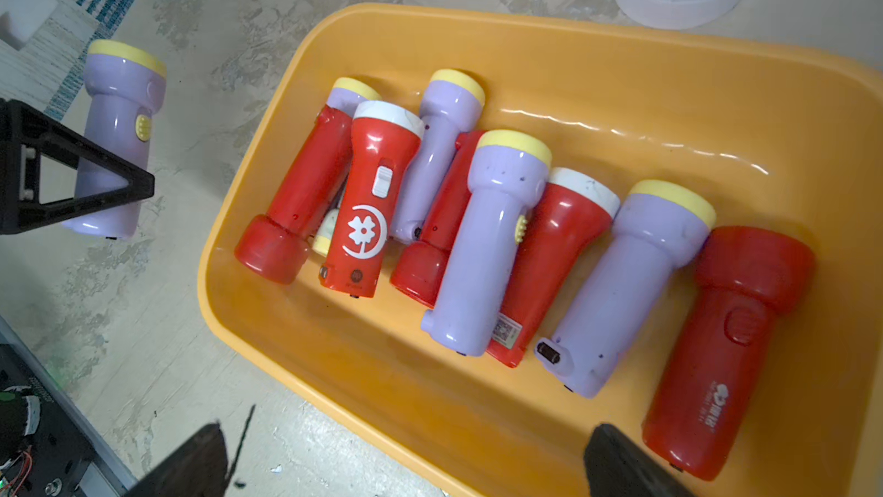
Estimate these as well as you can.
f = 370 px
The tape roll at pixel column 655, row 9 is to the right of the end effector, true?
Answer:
yes
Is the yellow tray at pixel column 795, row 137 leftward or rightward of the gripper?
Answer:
right
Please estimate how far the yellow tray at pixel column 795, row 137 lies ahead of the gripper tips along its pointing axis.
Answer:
14.6 cm from the fingertips.
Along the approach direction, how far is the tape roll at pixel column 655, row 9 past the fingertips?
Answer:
Something like 25.0 cm.
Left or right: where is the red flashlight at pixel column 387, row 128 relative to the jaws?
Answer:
Confirmed: left.
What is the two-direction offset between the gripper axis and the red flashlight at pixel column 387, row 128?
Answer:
Go 1.5 cm to the left and 4.1 cm up.
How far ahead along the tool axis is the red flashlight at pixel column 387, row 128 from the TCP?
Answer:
Something like 17.9 cm.
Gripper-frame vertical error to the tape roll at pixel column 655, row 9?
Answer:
The up/down offset of the tape roll at pixel column 655, row 9 from the tool axis, in the gripper's own frame, is 10.7 cm up.
